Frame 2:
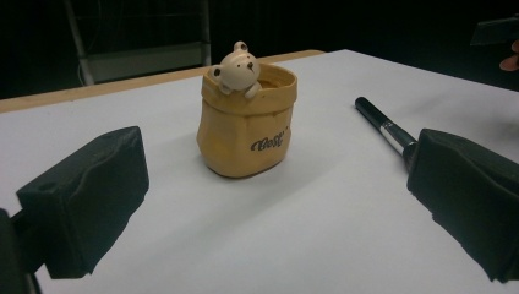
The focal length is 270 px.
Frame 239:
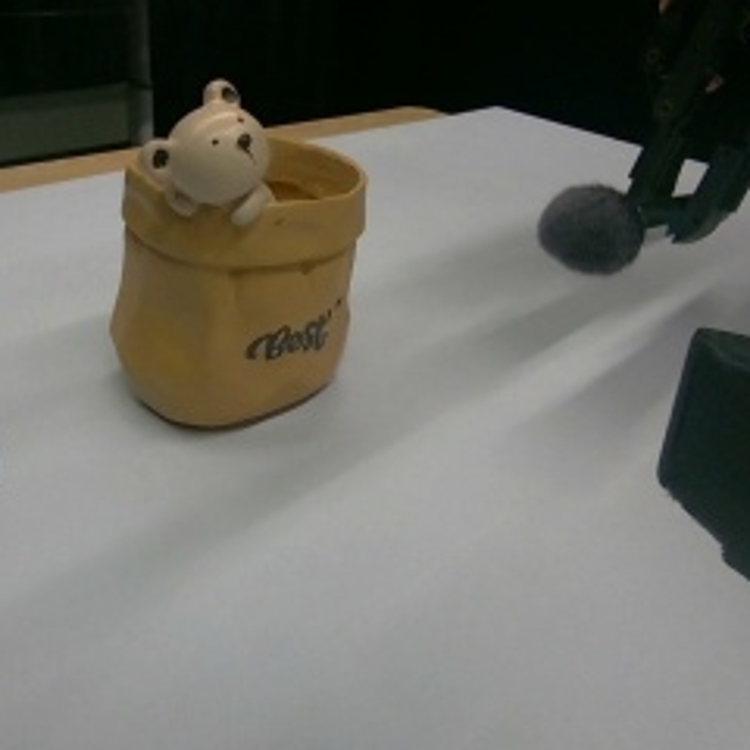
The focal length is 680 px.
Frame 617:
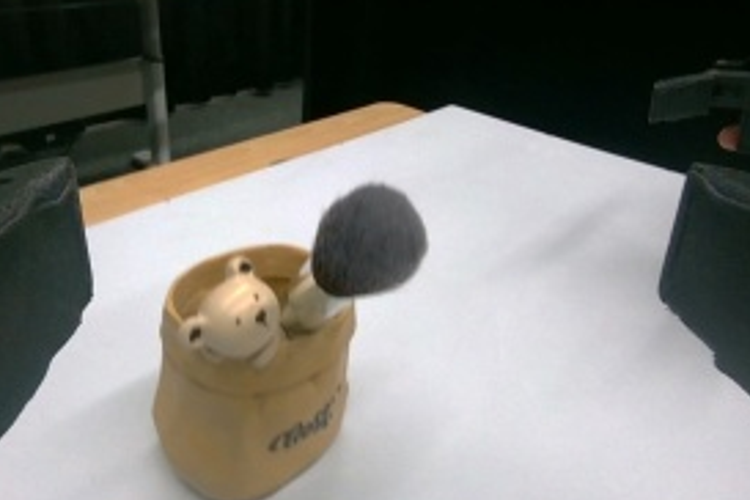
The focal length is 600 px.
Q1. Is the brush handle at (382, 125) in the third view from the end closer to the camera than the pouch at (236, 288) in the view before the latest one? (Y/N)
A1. N

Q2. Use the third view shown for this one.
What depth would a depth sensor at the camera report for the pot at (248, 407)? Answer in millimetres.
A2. 219

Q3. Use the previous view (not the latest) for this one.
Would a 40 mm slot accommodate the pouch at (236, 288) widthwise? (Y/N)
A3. N

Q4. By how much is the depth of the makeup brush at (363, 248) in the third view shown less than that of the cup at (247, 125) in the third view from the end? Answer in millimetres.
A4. 42

